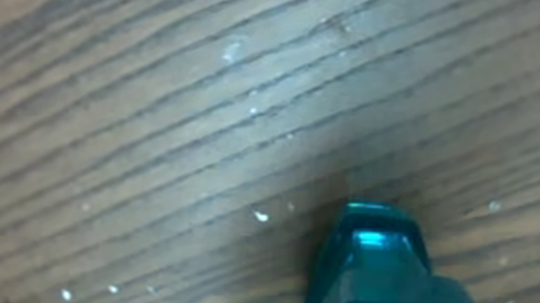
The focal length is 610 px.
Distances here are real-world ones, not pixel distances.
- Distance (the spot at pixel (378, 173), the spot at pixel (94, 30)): 10.8 centimeters
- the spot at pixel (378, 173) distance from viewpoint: 20.4 centimeters
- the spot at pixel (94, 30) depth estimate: 21.4 centimeters
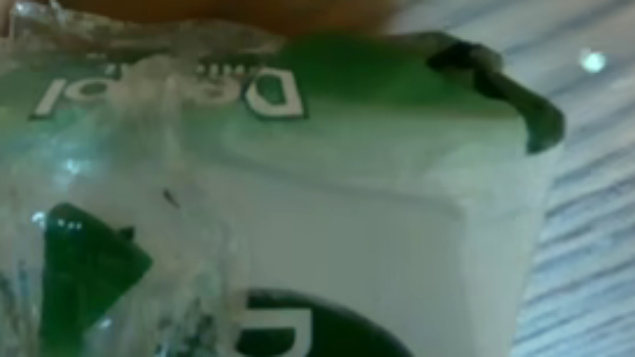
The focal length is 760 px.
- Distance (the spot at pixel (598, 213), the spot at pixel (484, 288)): 5.2 centimeters
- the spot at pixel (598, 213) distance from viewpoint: 10.9 centimeters
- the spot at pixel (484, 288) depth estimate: 6.3 centimeters
